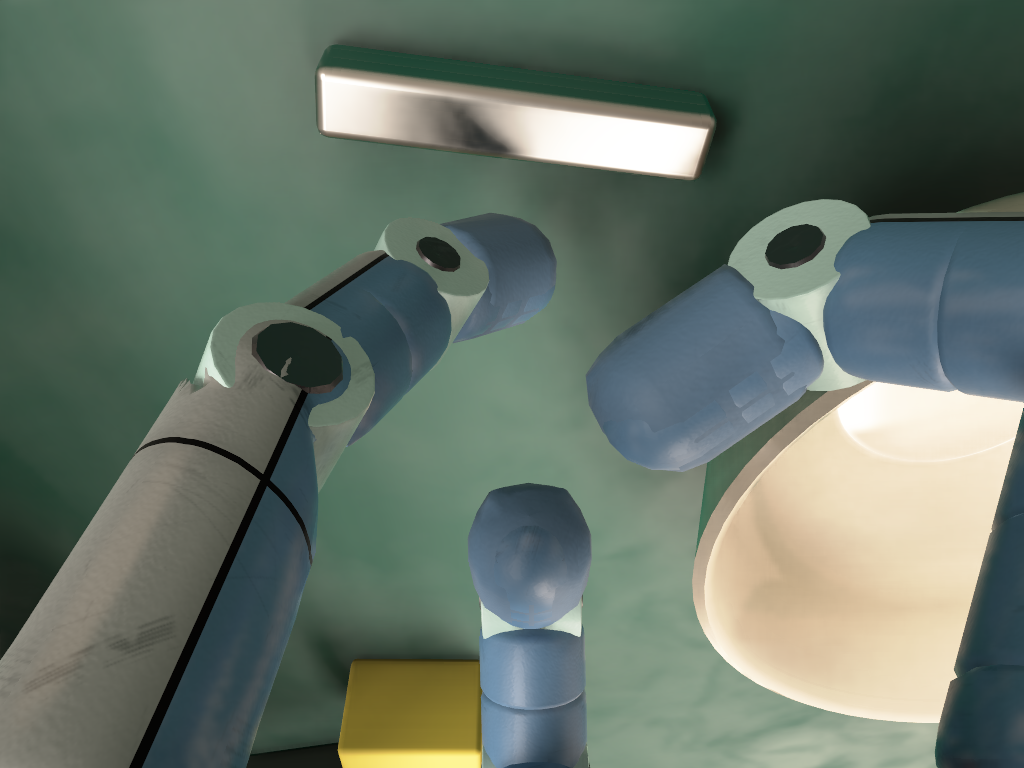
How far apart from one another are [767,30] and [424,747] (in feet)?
0.704

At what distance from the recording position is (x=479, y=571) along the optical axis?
113 millimetres

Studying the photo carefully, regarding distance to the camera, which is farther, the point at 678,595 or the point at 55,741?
the point at 678,595

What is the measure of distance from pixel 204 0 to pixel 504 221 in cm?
6.0

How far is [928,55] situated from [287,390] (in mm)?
120

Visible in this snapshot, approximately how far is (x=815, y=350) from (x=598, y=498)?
128mm

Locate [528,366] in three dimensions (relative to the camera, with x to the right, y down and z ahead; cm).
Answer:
(0.4, -0.4, 18.1)

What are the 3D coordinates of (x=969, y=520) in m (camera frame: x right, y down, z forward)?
(0.111, 0.033, 0.195)

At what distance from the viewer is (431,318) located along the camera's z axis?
10.3cm

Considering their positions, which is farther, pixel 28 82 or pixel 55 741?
pixel 28 82

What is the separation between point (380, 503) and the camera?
213 millimetres

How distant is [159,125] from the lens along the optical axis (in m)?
0.142

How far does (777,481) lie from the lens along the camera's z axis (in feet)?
0.602

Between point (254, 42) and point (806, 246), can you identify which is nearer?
point (806, 246)

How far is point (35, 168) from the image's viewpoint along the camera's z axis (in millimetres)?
148

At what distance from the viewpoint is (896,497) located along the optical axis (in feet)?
0.637

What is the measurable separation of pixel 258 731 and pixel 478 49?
0.885ft

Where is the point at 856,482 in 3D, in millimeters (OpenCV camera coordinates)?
(82, 23, 192)

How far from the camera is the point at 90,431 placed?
19.5 centimetres

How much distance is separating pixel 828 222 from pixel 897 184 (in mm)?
73

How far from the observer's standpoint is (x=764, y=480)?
0.595 feet

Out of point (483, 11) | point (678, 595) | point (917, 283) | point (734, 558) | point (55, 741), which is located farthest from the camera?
point (678, 595)

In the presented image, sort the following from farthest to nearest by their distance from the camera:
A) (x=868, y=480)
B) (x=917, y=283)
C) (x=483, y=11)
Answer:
(x=868, y=480) > (x=483, y=11) > (x=917, y=283)
